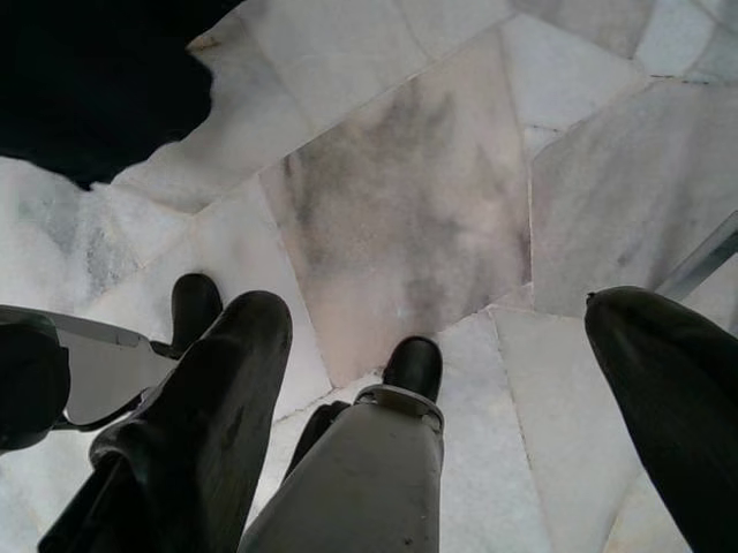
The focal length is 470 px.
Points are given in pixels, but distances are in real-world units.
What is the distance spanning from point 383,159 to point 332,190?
81mm

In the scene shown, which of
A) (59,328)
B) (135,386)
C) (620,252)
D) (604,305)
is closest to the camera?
(604,305)

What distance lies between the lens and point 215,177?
0.659 meters

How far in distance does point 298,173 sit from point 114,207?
0.917 feet

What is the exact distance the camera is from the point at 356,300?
63.5cm

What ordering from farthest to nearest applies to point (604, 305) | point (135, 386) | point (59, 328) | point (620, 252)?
point (620, 252), point (135, 386), point (59, 328), point (604, 305)

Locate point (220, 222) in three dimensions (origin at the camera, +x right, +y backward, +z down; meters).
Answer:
(-0.210, -0.658, -0.068)

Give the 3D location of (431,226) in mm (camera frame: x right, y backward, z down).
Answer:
(84, -623, -60)

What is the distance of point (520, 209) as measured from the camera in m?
0.609

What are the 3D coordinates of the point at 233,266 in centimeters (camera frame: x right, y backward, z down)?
(-19.1, -65.6, -0.6)

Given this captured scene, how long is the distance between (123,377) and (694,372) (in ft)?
1.531

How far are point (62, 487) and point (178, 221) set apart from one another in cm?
43.9

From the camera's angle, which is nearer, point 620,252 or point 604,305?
point 604,305

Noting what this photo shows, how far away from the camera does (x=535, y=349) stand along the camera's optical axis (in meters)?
0.604

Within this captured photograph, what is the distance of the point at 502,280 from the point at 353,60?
0.360 m

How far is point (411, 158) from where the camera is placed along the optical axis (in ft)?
2.054

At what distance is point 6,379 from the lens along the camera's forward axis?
0.298 m

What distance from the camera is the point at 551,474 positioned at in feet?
1.978

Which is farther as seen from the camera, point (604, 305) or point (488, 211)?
point (488, 211)

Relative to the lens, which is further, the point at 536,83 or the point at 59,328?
the point at 536,83

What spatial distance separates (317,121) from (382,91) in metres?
0.097

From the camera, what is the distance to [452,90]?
2.033 ft

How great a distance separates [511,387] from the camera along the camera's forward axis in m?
0.608
